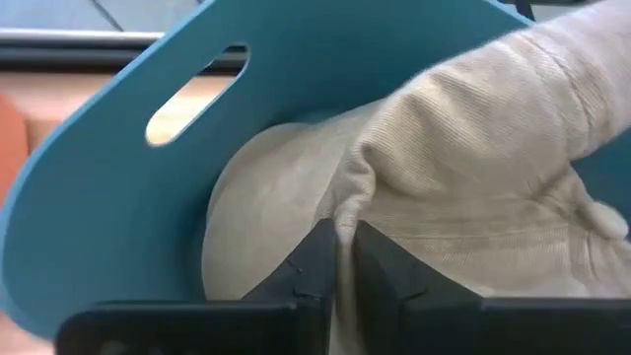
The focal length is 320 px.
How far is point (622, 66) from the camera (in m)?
0.12
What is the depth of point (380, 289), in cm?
7.3
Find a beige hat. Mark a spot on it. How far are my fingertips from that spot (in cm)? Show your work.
Where the fingertips would meet: at (344, 234), depth ≈ 10.9 cm
Beige hat: at (463, 169), depth ≈ 11.5 cm
Forward = object depth − fingertip depth = 11.5 − 10.9 = 0.6 cm
Right of the fingertips ≈ 4.4 cm
Down from the fingertips ≈ -2.2 cm
Total distance = √(forward² + right² + down²) = √(0.6² + 4.4² + (-2.2)²) = 5.0 cm
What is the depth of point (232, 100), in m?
0.16
